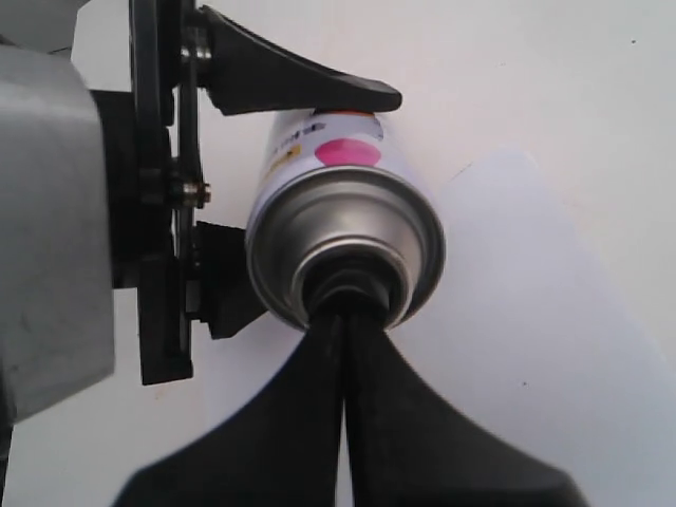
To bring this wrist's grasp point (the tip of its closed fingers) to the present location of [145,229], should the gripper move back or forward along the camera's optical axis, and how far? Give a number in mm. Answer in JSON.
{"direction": "forward", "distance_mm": 58}

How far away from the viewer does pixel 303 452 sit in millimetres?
62

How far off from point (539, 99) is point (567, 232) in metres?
0.084

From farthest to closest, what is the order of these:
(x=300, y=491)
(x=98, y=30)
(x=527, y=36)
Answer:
(x=98, y=30) > (x=527, y=36) > (x=300, y=491)

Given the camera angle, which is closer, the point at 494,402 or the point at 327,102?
the point at 327,102

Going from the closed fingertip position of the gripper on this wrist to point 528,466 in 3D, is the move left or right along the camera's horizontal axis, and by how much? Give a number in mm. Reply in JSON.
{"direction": "right", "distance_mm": 20}

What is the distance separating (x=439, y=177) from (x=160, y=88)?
0.175 meters

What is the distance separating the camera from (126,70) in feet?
1.861

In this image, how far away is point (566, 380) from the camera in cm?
21.7

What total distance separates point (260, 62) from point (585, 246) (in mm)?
165

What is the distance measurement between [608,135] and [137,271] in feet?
0.733

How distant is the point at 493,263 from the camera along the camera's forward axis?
25.5 centimetres

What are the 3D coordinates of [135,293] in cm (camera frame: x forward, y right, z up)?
(38.8, -14.9, -4.4)

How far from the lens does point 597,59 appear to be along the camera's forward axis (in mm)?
279

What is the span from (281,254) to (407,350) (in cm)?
13.6

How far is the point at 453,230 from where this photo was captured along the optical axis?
0.274m

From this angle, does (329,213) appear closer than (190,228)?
Yes

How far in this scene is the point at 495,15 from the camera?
330 mm

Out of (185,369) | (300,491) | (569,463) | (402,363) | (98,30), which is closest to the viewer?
(300,491)

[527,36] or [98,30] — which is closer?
[527,36]

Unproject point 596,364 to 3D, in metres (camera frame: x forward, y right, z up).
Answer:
(0.214, 0.105, -0.053)

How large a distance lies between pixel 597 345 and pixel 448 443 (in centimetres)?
17.9

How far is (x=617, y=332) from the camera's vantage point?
0.707ft

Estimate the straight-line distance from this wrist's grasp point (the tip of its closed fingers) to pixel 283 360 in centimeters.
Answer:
17.8

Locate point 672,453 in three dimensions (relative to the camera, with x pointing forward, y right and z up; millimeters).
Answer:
(189, 121, -79)

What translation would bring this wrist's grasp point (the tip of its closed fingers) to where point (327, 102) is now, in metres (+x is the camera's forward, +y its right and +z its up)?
(0.063, -0.005, 0.080)

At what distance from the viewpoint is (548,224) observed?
25.0 centimetres
